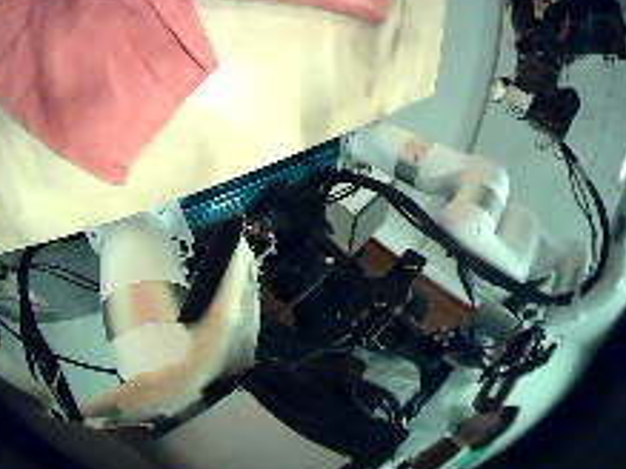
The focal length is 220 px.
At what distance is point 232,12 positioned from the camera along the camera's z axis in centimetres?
10.7

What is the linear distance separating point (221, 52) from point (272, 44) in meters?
0.06

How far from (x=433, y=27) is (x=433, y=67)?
12.2 cm

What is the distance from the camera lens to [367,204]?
4.082ft

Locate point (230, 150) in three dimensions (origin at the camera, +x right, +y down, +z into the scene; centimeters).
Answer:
(-9.2, -8.7, 21.6)

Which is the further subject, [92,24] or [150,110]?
[150,110]

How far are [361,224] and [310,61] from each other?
3.862ft

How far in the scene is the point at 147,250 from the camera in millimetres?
193

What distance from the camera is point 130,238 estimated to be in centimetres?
19.0

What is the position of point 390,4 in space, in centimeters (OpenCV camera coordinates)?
(15.2, -34.5, 20.7)

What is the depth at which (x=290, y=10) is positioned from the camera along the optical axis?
5.30 inches

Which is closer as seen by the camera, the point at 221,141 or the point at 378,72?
the point at 221,141

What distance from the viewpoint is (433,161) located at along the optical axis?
1.101 ft

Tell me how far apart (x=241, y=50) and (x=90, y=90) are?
14.1cm

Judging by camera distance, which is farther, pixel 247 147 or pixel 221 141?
pixel 247 147

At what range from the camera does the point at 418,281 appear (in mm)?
1692

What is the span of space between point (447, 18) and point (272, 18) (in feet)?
3.43

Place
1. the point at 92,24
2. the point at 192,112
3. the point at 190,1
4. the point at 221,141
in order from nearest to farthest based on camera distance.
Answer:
the point at 92,24 → the point at 190,1 → the point at 192,112 → the point at 221,141

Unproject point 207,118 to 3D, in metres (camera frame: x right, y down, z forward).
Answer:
(-0.103, -0.103, 0.171)

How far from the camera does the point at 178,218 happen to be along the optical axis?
0.899 ft

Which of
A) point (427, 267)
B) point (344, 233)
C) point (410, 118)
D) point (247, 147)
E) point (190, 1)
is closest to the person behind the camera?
point (190, 1)

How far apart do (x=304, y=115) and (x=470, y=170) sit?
28.1 centimetres

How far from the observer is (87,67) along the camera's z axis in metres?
0.07
